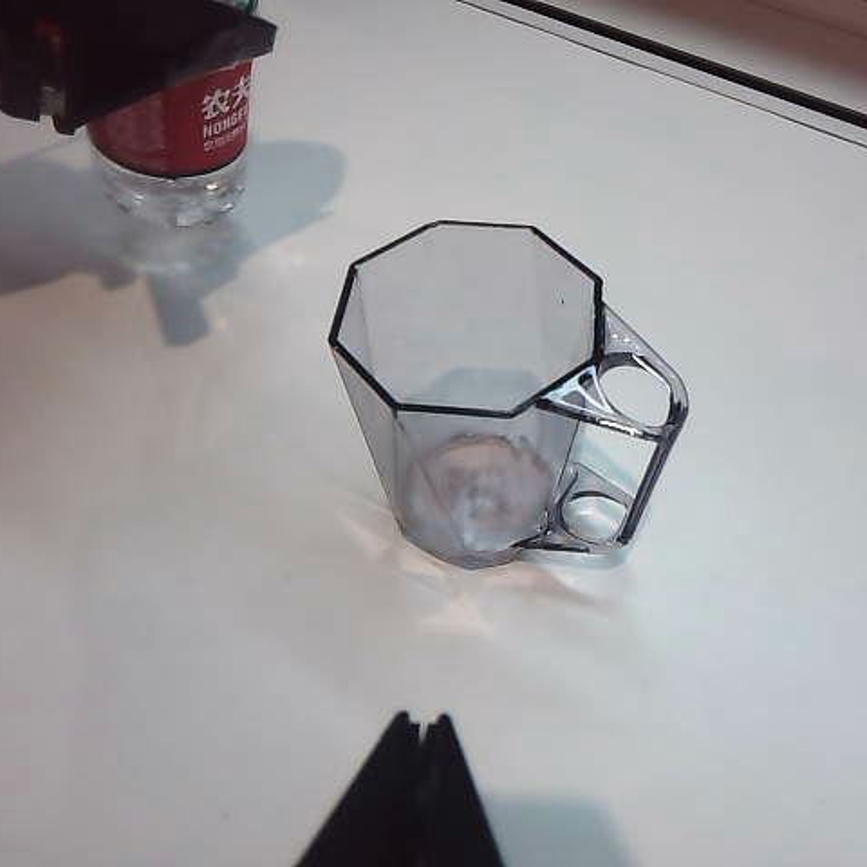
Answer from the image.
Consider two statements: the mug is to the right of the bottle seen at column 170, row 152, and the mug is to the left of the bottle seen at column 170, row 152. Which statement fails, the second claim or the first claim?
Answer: the second claim
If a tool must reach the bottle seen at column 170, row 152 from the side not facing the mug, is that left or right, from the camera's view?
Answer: left
